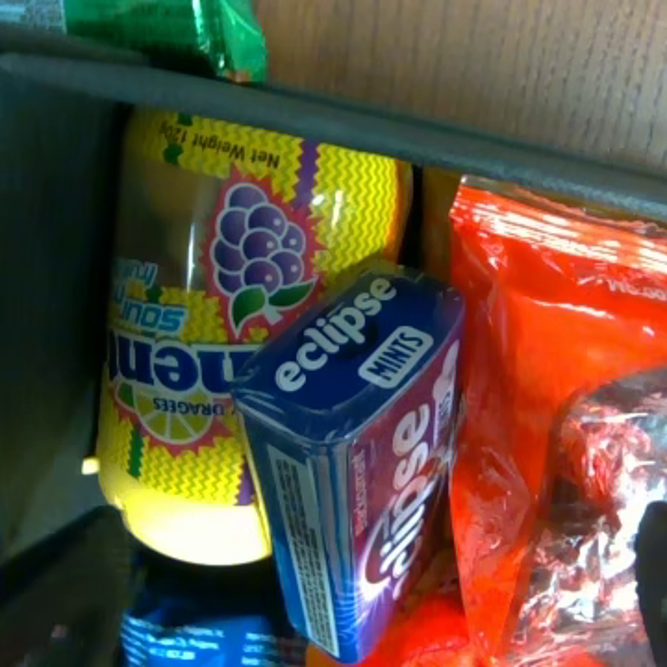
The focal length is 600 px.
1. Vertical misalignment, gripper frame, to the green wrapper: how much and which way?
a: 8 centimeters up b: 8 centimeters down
a
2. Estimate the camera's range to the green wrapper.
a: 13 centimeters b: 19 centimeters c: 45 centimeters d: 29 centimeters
a
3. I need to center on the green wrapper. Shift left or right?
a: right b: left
b
